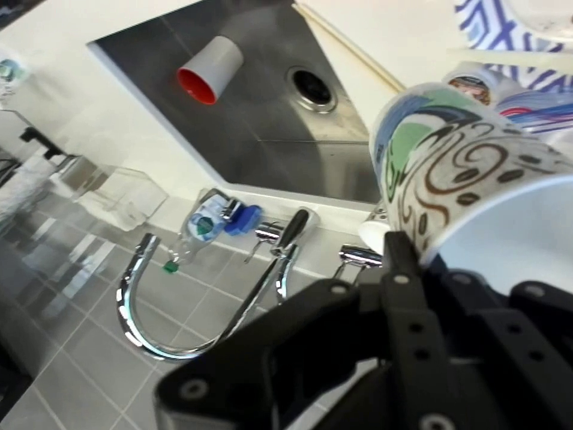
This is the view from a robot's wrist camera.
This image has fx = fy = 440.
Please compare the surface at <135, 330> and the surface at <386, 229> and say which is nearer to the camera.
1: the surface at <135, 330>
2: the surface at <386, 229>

2: the surface at <386, 229>

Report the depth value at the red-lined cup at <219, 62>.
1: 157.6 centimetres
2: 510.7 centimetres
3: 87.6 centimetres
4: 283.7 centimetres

3: 87.6 centimetres

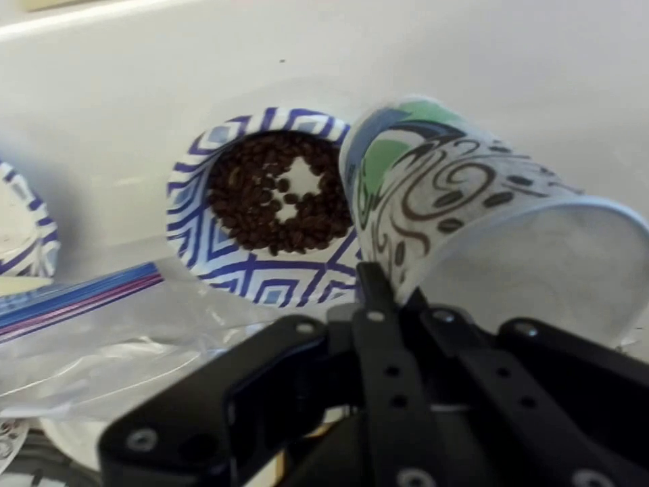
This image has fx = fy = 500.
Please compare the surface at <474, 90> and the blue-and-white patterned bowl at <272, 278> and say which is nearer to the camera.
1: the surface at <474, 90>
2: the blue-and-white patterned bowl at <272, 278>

1: the surface at <474, 90>

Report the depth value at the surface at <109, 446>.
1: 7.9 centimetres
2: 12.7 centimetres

1: 7.9 centimetres

